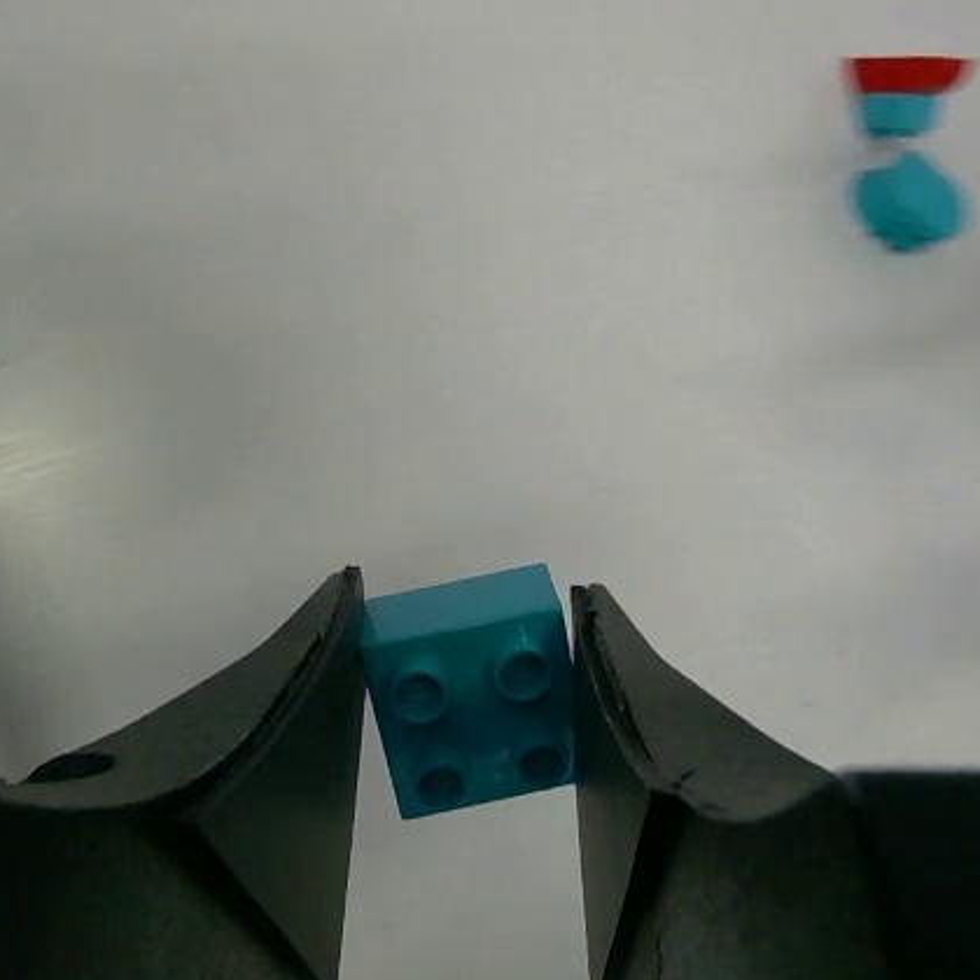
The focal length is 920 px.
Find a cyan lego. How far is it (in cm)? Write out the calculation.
Pixel: (470, 656)
Endpoints: (451, 584), (497, 799)
Size in pixels = √((497 − 451)² + (799 − 584)²) = 220 px
True size ≈ 3.5 cm
Depth = focal length × true size ÷ size in pixels = 920 × 3.5 ÷ 220 = 14.6 cm
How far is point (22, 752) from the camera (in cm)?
33.4
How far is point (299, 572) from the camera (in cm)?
38.3
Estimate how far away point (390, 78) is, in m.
0.41
